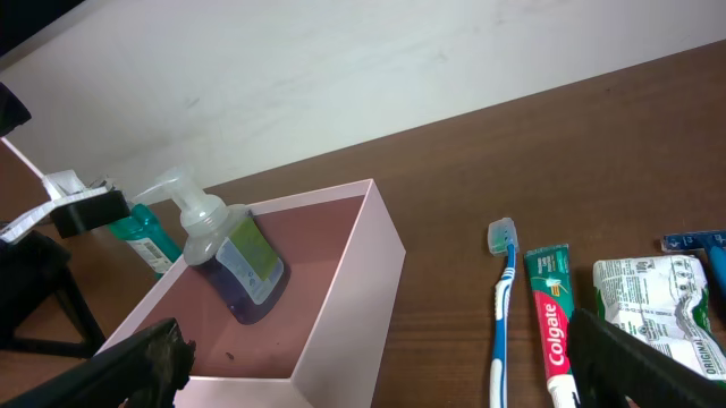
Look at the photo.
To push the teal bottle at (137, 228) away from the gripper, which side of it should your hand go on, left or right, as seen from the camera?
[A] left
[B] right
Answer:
[B]
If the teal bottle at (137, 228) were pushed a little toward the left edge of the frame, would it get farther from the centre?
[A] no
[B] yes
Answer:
[B]
